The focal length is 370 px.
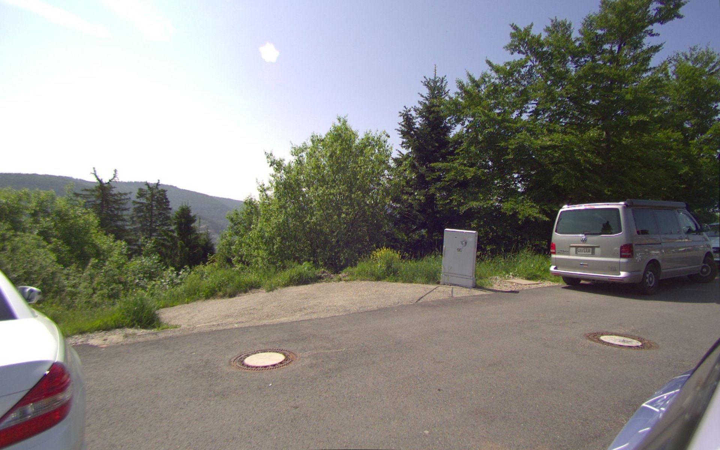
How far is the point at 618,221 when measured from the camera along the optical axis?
7.86 meters

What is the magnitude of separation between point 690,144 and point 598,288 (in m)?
14.6

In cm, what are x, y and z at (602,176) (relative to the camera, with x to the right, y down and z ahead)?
(827, -143, 1247)

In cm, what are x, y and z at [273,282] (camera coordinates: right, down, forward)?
(-203, 148, 929)

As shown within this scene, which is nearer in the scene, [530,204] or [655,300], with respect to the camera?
[655,300]

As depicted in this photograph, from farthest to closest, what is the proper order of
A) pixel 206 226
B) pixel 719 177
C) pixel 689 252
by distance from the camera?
pixel 206 226, pixel 719 177, pixel 689 252

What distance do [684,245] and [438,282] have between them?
221 inches

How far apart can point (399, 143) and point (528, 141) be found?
23.9 ft

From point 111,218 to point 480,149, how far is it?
173 ft

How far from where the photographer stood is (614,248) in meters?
7.88

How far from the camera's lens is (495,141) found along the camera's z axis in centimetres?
1513

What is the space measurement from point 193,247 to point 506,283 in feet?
97.8

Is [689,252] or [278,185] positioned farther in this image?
[278,185]

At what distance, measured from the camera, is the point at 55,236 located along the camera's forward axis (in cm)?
1331

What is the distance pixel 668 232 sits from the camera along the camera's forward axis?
27.3ft

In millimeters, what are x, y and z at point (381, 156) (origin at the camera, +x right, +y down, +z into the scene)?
(979, -2271, 13582)

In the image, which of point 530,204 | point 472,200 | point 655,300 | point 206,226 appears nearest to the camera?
point 655,300

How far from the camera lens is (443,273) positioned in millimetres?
9230

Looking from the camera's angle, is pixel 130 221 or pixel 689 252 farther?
pixel 130 221

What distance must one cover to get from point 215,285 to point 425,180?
9.87 meters

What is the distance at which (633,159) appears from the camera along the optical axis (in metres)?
12.5

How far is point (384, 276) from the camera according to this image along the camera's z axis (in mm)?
9803

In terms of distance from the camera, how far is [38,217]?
13.4m
